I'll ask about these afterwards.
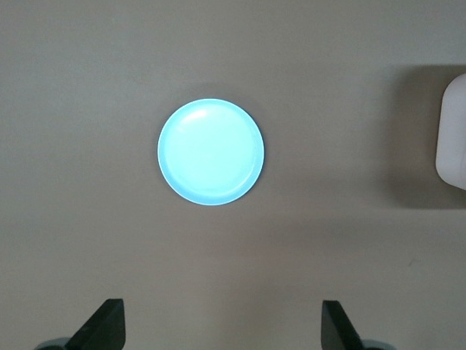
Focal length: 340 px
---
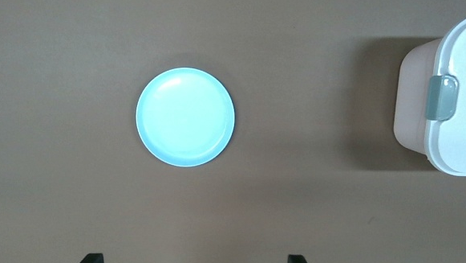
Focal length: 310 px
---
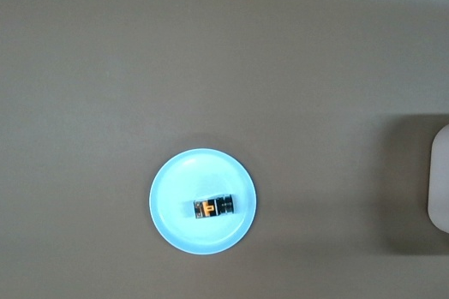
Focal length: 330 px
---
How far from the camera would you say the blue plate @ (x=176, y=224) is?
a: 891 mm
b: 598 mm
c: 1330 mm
b
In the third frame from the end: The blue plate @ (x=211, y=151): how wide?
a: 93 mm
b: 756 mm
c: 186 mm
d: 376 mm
c
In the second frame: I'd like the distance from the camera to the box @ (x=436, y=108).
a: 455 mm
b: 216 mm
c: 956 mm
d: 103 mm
a
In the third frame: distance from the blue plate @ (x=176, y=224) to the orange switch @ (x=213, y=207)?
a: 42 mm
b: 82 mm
b
